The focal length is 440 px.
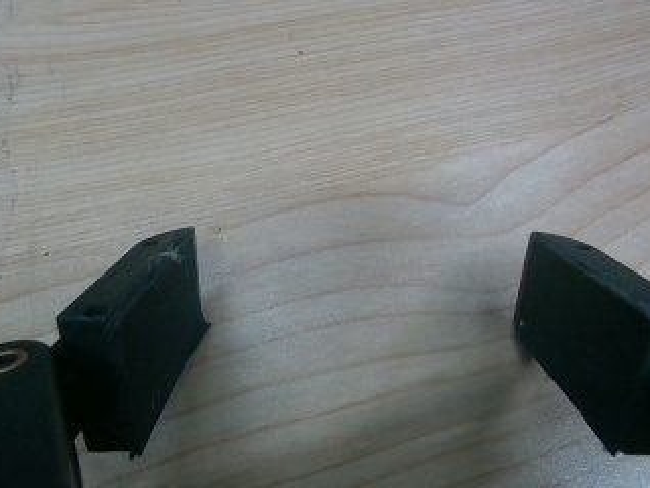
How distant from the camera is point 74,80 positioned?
5.41 inches

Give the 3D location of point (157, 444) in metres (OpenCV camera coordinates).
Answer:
(-0.035, 0.041, 0.090)

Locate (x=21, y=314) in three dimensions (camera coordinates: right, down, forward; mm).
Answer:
(-72, 17, 102)

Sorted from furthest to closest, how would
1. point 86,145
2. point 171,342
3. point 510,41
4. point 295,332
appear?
point 510,41 > point 86,145 > point 295,332 > point 171,342

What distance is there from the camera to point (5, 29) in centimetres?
14.8

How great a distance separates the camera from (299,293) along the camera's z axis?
0.347ft

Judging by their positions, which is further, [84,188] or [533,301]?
[84,188]

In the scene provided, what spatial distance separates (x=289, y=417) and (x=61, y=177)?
0.293 ft

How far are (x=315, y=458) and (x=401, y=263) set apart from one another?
0.049m

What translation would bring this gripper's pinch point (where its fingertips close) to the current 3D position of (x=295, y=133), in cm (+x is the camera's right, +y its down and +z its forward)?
(-1.7, -4.0, 1.5)

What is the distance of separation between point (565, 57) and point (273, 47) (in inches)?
3.79

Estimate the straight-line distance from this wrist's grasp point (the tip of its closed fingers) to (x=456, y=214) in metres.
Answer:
0.031

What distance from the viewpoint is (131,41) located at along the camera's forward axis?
0.478 feet

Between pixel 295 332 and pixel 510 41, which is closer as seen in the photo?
pixel 295 332

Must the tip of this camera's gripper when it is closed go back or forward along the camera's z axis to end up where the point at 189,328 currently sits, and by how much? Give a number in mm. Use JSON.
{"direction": "back", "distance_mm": 25}

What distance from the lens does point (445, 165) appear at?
0.407 feet

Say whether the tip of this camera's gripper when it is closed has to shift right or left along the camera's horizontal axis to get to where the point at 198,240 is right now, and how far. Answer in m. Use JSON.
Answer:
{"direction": "left", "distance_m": 0.040}

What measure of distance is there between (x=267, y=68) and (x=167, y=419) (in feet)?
0.348

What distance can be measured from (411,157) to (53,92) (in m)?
0.111

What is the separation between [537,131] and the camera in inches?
5.12

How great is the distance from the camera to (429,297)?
0.106 metres

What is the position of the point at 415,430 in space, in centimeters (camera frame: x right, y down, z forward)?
(1.9, 3.9, 9.2)

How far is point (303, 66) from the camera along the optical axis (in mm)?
141

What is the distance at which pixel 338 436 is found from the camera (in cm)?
9.1

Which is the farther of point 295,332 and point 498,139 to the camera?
point 498,139

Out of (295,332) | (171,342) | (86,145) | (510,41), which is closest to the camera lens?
(171,342)

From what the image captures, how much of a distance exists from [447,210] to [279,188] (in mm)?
45
